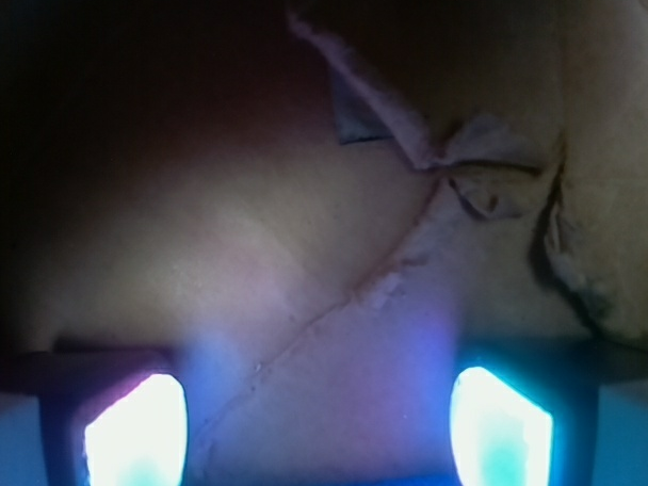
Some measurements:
Relative to the camera, the spot at [372, 289] sits at a depth of 2.8 inches.
From the lens, the spot at [500, 10] is about 2.7 inches away.
Looking through the camera, the spot at [350, 291] is about 2.8 inches away.
